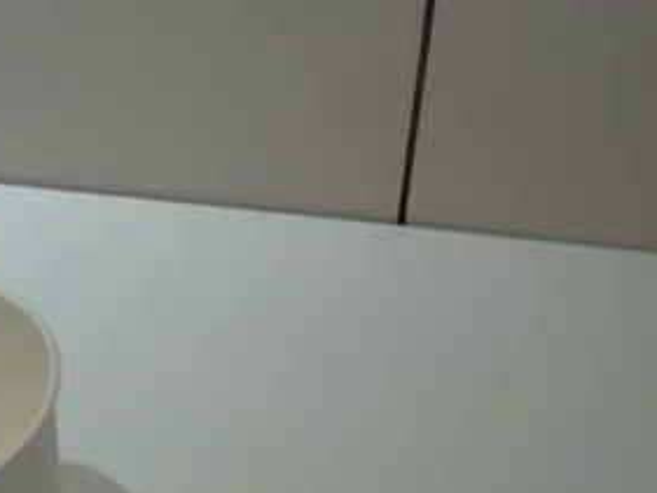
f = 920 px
**Question:** Distance from camera: which is greater, point (316, 82) or point (625, 473)?
**Answer:** Point (316, 82)

**Question:** Is point (197, 78) at less than 29 centimeters from the camera? Return a boolean.
**Answer:** False

**Question:** Taking depth into account, what's the distance between point (316, 82) and point (653, 223)? Answer in cm.
**Answer:** 19.8 centimeters

**Question:** Compute the depth of point (291, 302) in camera coordinates. Answer in cm.
**Answer:** 46.5 centimeters

**Question:** Let me know the depth of point (618, 258). Answer in cm.
**Answer:** 50.5 centimeters

